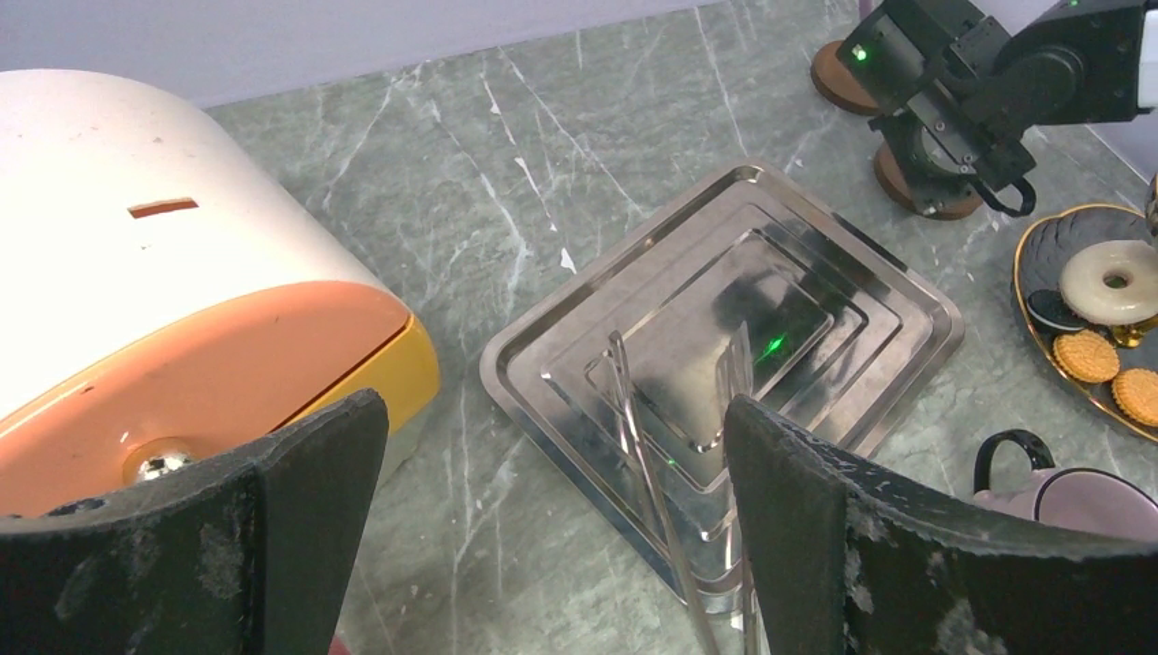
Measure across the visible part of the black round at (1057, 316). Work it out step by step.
Real size ≈ 4.3 cm
Endpoints: (1034, 291), (1071, 332)
Apparent size = √((1071 − 1034)² + (332 − 291)²) = 55 px
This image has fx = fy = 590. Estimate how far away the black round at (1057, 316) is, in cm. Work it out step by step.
Depth = focal length × real size / apparent size = 590 × 4.3 / 55 = 46.1 cm
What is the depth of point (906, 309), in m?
0.509
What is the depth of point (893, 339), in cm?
49.4
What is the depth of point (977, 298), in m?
0.521
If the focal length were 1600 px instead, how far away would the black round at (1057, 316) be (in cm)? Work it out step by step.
Depth = focal length × real size / apparent size = 1600 × 4.3 / 55 = 125.1 cm
